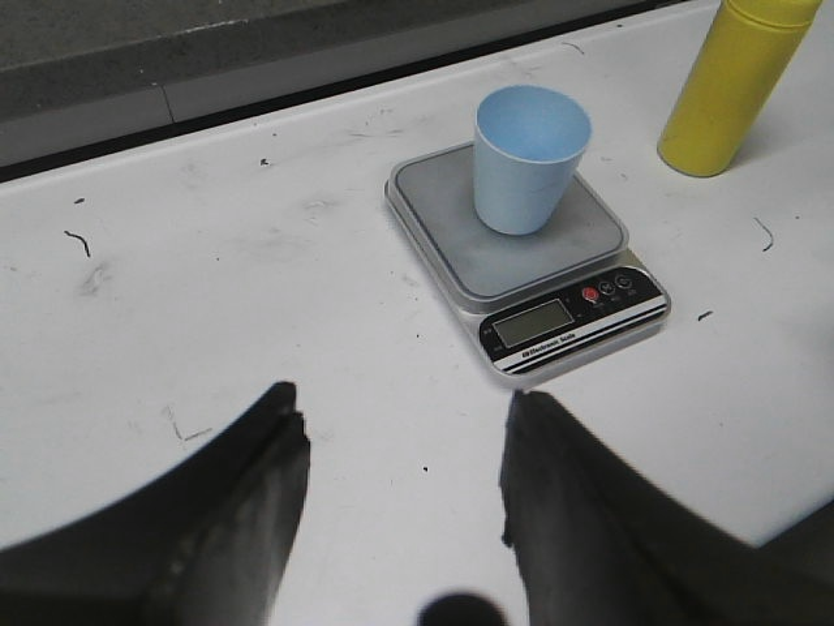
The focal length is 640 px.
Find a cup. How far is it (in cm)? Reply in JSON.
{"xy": [531, 129], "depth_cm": 45.0}
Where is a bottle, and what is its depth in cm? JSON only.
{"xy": [753, 35], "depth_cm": 45.1}
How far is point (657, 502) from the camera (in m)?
0.08
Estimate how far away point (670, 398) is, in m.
0.43
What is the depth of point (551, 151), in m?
0.45
